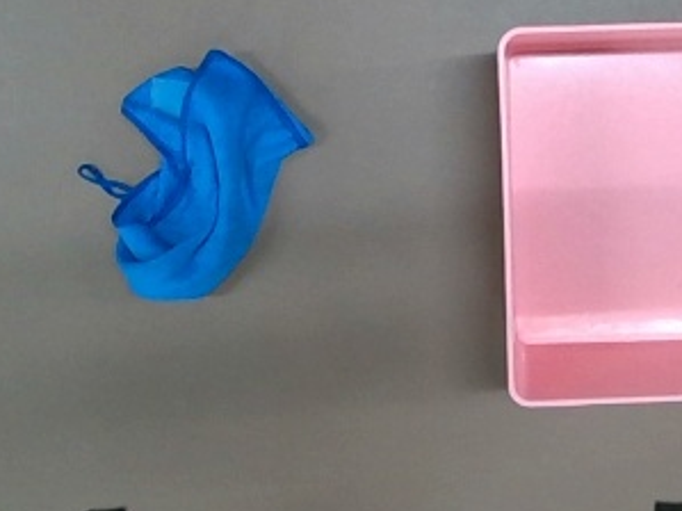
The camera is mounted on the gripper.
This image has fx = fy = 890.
Is the spot at 566,279 more than 100 cm from where the picture was taken? -> No.
What depth would a depth sensor at the camera report for the spot at 370,443? Roughly is fine. Tell me briefly. -> Depth: 69 cm.
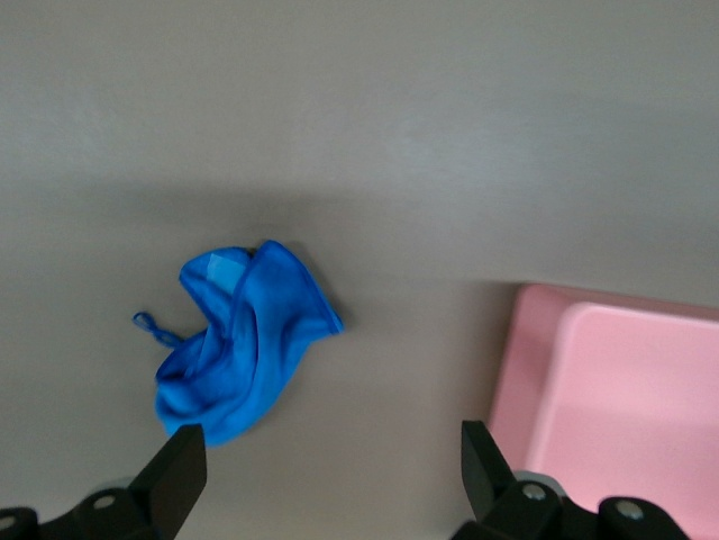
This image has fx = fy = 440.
Is the spot at 120,207 more than 24 cm from where the picture was taken? -> Yes.
What depth would a depth sensor at the camera report for the spot at 342,467? Roughly is fine. Tell me briefly. -> Depth: 38 cm.
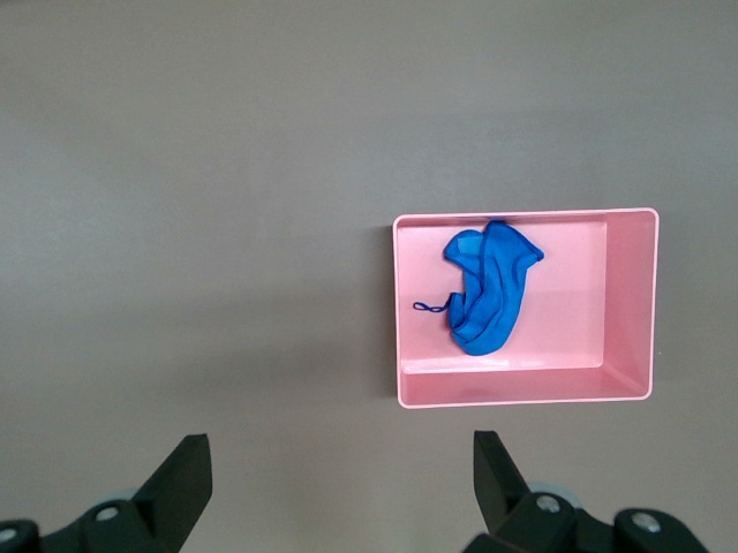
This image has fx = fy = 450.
Is the spot at 324,172 more than 30 cm from where the picture was taken? -> Yes.
What depth would a depth sensor at the camera report for the spot at 385,36? Roughly is fine. Tell me briefly. -> Depth: 60 cm.
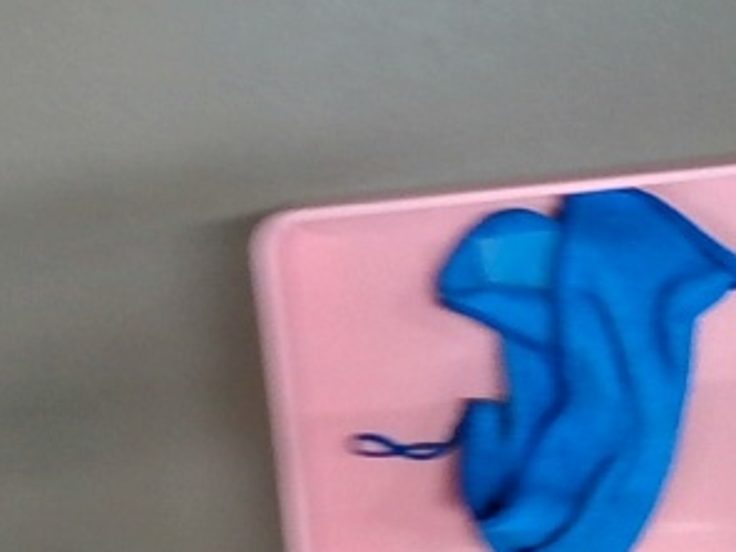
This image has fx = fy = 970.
Is the spot at 314,11 more than 30 cm from where the picture was taken? -> Yes.
What depth would a depth sensor at the camera report for the spot at 558,418? Roughly is fine. Tell me briefly. -> Depth: 45 cm.
